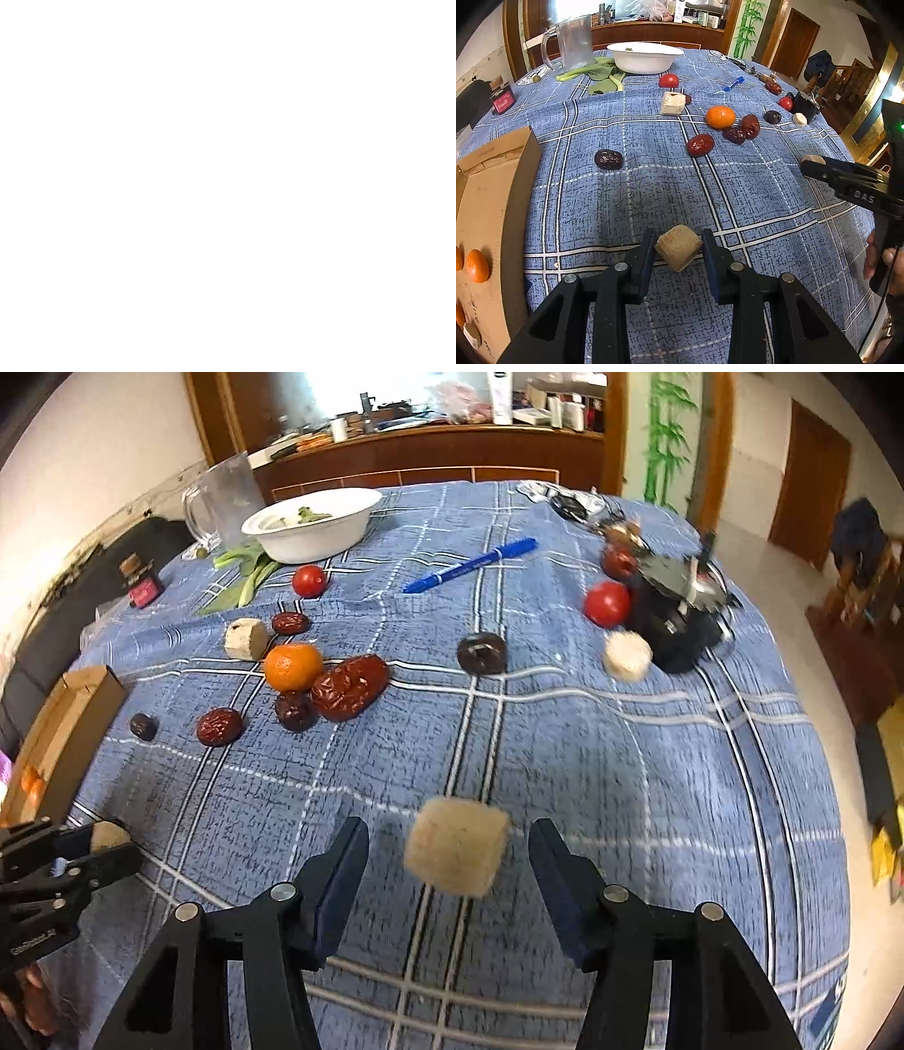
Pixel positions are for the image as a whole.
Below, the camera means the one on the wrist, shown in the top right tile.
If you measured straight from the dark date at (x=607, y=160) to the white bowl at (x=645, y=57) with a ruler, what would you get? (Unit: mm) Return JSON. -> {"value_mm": 210}
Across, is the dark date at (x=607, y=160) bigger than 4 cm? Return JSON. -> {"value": false}
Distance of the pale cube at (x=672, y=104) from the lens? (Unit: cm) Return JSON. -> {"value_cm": 18.7}
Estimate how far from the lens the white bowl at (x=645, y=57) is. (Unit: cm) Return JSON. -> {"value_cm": 22.4}
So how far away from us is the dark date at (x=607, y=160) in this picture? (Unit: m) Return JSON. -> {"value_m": 0.144}
